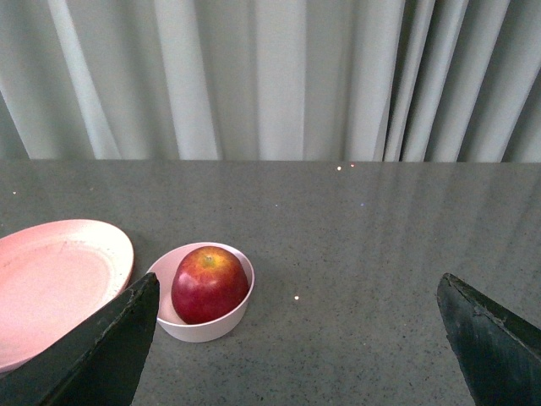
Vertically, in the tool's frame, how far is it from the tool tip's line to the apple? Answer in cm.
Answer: down: 16.7
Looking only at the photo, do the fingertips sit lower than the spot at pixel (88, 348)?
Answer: no
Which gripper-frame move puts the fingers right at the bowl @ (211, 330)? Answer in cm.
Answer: left: 6.8, down: 20.6, forward: 15.4
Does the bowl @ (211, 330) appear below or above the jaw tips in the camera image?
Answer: below
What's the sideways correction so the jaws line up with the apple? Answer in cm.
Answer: left: 7.0
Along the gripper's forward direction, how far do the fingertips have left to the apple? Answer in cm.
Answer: 17.5
